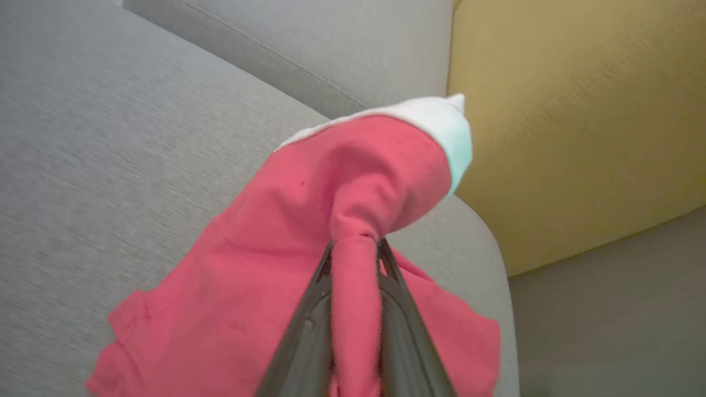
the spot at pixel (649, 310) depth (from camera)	37.5 cm
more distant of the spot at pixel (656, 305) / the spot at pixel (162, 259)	the spot at pixel (656, 305)
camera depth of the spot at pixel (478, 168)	42.0 cm
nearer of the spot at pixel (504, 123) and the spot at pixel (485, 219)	the spot at pixel (504, 123)
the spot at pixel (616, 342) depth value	39.7 cm
